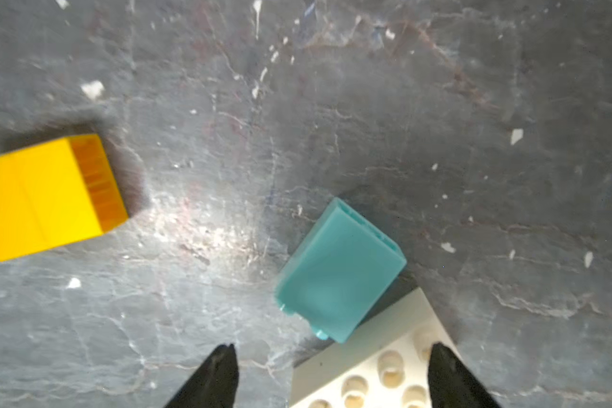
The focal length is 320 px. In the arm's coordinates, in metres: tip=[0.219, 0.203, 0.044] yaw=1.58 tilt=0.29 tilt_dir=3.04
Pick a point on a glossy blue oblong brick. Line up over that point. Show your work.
Glossy blue oblong brick: pixel (345, 264)
Spot straight below the gripper: (336, 317)
Error right in the image: about 0.003 m
Error up in the image: about 0.019 m
Image right, in the arm's axes = (cos(yaw), sin(yaw)) = (cos(1.58), sin(1.58)) = (-0.009, 1.000)
Image up, in the arm's axes = (-sin(yaw), cos(yaw)) = (-1.000, -0.009)
Move = error right * image right + error up * image up = 0.003 * (-0.009, 1.000) + 0.019 * (-1.000, -0.009) = (-0.019, 0.003) m
Goal = tip + move = (0.219, 0.203) + (-0.019, 0.003) = (0.200, 0.206) m
Length of the move = sqrt((-0.019)^2 + 0.003^2) = 0.019 m
Lined up already (within 0.02 m)? 0.019 < 0.02, so yes
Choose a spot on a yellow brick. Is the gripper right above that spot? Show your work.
Yellow brick: pixel (44, 198)
Spot straight below the gripper: (336, 317)
Error right in the image: about -0.097 m
Error up in the image: about 0.041 m
Image right, in the arm's axes = (cos(yaw), sin(yaw)) = (cos(1.58), sin(1.58)) = (-0.009, 1.000)
Image up, in the arm's axes = (-sin(yaw), cos(yaw)) = (-1.000, -0.009)
Move = error right * image right + error up * image up = -0.097 * (-0.009, 1.000) + 0.041 * (-1.000, -0.009) = (-0.040, -0.097) m
Goal = tip + move = (0.219, 0.203) + (-0.040, -0.097) = (0.179, 0.106) m
Length of the move = sqrt((-0.040)^2 + (-0.097)^2) = 0.105 m
Lined up (within 0.02 m)? 0.105 >= 0.02, so no
